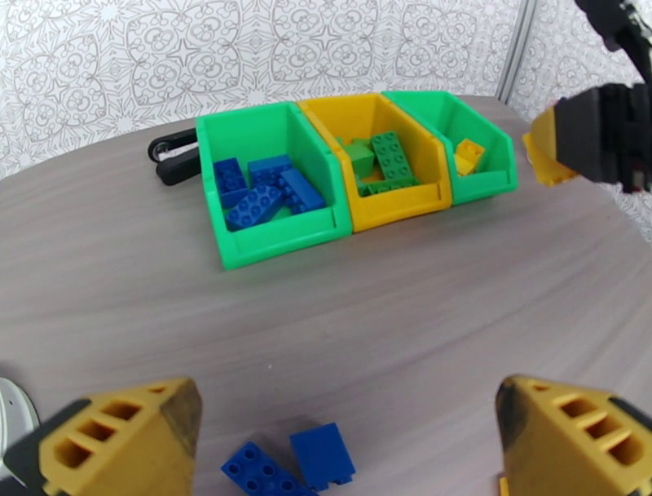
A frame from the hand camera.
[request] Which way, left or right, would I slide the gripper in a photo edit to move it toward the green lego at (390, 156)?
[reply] right
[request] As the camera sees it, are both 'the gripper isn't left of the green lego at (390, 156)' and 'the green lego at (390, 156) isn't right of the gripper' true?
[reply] no
